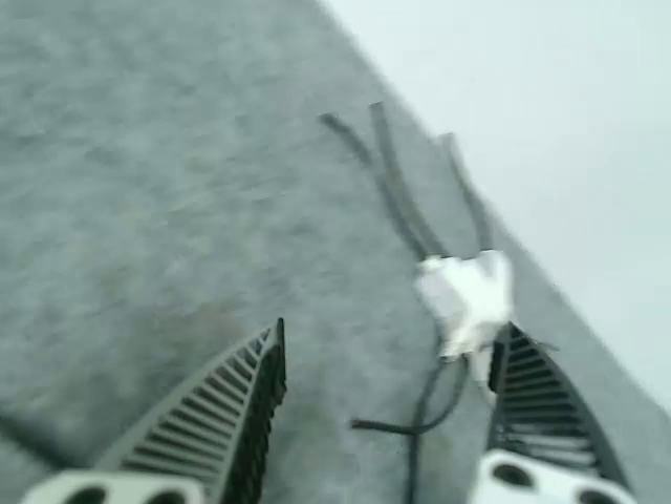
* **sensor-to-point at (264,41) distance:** 32.1 cm
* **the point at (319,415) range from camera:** 22.6 cm
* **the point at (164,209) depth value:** 21.0 cm
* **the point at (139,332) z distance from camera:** 18.1 cm
